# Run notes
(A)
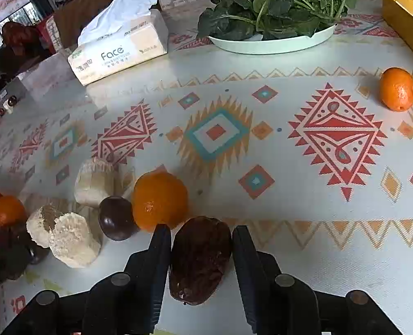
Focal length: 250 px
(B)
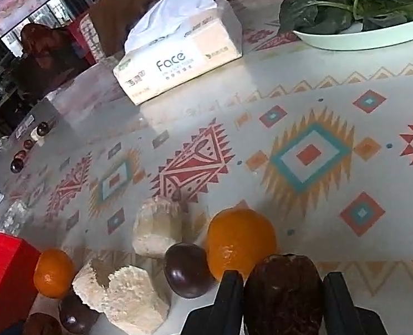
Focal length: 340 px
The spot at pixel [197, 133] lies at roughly 28.2 cm from the camera.
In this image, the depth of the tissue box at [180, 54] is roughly 34.5 cm.
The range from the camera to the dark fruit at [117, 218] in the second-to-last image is 14.1 cm.
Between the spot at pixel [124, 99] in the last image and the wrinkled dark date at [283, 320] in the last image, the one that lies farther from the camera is the spot at pixel [124, 99] in the last image.
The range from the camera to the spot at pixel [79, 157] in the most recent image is 40.3 cm.
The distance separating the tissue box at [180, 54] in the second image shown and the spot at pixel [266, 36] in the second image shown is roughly 9.9 cm.
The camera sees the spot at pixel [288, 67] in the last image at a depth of 28.3 cm.
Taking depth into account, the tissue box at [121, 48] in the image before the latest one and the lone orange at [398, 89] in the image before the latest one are 31.5 cm apart.
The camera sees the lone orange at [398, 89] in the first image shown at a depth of 13.4 cm.
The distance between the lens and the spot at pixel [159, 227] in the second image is 18.5 cm.
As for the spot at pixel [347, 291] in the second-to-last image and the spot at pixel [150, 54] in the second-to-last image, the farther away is the spot at pixel [150, 54] in the second-to-last image.
